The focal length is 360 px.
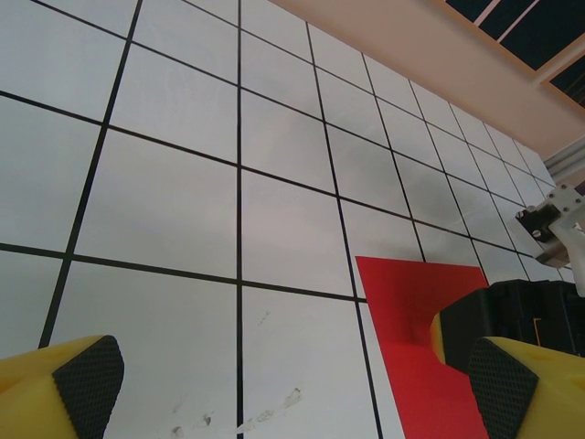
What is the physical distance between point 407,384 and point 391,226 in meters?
0.148

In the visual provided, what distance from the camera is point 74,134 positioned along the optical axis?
23.0cm

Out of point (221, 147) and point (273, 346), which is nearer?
point (273, 346)

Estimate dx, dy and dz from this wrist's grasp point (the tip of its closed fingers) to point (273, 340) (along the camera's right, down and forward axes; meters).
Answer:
(-0.012, 0.041, 0.136)

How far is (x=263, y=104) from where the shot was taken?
1.145 feet

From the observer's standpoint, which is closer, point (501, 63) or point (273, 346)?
point (273, 346)

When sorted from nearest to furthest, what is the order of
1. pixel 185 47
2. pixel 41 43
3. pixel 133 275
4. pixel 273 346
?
pixel 133 275 → pixel 273 346 → pixel 41 43 → pixel 185 47

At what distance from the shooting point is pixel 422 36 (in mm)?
540

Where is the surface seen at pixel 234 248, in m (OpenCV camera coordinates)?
(-0.039, 0.018, 0.249)

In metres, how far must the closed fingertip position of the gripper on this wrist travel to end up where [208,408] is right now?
0.125

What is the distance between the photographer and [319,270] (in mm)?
280

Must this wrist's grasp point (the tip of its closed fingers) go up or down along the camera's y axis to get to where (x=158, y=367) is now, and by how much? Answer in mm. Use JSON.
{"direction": "down", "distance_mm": 42}

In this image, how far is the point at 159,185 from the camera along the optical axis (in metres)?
0.244

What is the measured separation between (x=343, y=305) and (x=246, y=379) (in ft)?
0.320

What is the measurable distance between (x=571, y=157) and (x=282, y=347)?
2.771ft

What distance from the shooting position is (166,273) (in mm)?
216

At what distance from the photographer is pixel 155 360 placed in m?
0.189

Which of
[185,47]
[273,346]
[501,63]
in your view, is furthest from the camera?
[501,63]

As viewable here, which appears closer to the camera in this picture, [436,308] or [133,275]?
[133,275]

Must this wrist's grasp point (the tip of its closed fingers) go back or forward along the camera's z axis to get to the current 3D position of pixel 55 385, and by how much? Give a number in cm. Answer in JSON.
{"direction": "back", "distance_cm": 2.4}

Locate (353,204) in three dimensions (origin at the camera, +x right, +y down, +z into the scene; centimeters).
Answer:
(5.9, -1.6, 34.4)

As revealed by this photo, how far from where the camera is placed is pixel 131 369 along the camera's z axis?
181 mm

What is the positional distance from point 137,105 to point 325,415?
25.2 centimetres

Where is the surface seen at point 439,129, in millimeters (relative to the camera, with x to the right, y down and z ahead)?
(226, -140, 548)

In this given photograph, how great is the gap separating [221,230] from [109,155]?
88 mm

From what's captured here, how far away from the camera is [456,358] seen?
243 millimetres

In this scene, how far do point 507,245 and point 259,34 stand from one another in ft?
1.346
